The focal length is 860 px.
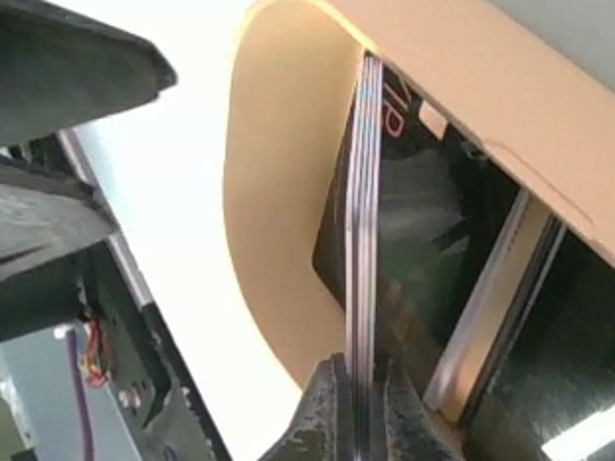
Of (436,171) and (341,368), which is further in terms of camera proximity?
(436,171)

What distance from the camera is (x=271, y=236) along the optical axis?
0.24 m

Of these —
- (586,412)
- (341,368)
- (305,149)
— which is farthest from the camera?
(305,149)

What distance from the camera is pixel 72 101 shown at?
0.21 meters

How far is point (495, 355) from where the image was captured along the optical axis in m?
0.18

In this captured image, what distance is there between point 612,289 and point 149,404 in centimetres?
35.9

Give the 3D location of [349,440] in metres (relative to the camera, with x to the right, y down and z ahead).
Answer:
(0.005, 0.026, 0.102)

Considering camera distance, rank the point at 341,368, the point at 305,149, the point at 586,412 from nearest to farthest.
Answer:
1. the point at 341,368
2. the point at 586,412
3. the point at 305,149

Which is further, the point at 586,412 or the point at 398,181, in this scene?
the point at 398,181

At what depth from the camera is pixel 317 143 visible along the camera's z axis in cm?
22.7

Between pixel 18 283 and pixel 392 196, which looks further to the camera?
pixel 18 283

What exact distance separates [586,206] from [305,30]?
9.0 cm

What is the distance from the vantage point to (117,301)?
0.47m

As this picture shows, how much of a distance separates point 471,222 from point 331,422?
7.9 centimetres

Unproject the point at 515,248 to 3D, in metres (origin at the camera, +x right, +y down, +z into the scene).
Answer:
(0.042, 0.004, 0.168)

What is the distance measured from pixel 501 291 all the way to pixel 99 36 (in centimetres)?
10.5

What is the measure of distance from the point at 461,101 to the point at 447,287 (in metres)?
0.06

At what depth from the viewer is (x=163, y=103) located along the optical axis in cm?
36.2

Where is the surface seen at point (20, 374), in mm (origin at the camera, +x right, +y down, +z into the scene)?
(-277, 141, 845)

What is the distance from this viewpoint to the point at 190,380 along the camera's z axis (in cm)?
43.4

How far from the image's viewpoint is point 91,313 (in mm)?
494

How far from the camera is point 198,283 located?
384mm

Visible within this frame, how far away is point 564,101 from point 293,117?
8.4cm
